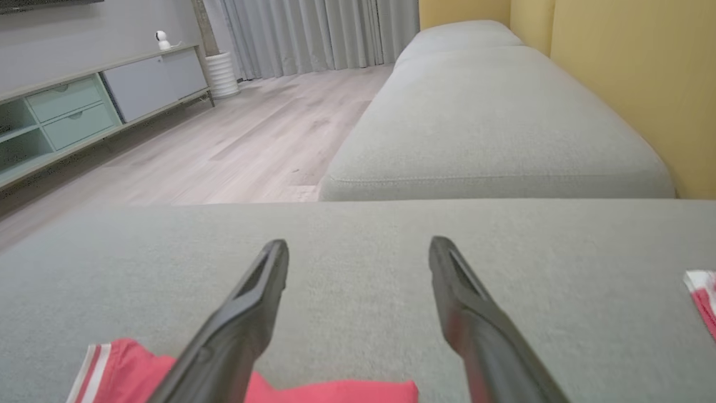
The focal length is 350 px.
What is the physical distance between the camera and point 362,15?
135.49 inches

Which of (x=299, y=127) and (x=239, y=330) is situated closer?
(x=239, y=330)

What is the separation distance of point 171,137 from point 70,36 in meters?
0.840

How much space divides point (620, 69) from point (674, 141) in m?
0.281

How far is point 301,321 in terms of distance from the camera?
0.875 ft

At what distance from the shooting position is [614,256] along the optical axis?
0.287m

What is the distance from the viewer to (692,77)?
1.682 ft

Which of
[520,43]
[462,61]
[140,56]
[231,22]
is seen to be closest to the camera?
[462,61]

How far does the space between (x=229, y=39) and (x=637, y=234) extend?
4174mm

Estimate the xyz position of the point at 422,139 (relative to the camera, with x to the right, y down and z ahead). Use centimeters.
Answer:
(11.4, -10.9, 63.3)

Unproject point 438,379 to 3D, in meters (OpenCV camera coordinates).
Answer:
(0.049, 0.110, 0.210)

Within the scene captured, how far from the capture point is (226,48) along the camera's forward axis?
3641 mm

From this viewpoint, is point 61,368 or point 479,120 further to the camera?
point 479,120

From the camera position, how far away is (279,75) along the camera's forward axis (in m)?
3.936

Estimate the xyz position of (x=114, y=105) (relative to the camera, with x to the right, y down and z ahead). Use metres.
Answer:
(-1.479, -0.585, 2.122)

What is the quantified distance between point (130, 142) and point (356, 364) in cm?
276.9

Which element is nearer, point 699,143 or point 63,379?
point 63,379

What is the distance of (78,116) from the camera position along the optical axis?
1917 millimetres

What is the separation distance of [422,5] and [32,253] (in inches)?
106.57

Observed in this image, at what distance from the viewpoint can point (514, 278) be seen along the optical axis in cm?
27.7

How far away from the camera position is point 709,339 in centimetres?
20.9

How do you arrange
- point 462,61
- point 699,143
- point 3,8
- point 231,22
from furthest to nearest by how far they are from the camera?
point 231,22
point 3,8
point 462,61
point 699,143

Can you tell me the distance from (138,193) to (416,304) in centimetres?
168.9
